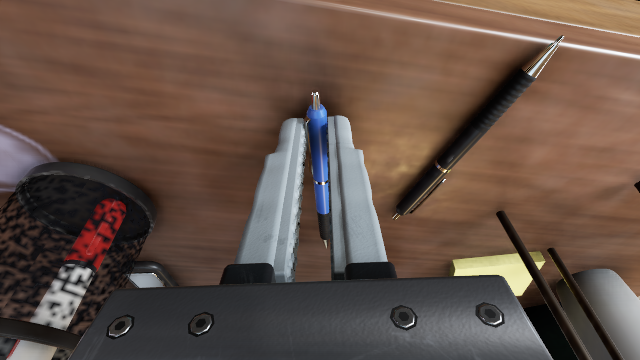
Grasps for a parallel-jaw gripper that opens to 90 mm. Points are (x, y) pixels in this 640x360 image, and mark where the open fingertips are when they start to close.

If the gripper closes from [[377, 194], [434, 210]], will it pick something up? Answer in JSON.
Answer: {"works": false, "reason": "off_balance"}

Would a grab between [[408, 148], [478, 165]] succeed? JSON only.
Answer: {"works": true}

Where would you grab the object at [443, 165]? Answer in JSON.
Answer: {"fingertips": [[431, 139], [475, 153]]}

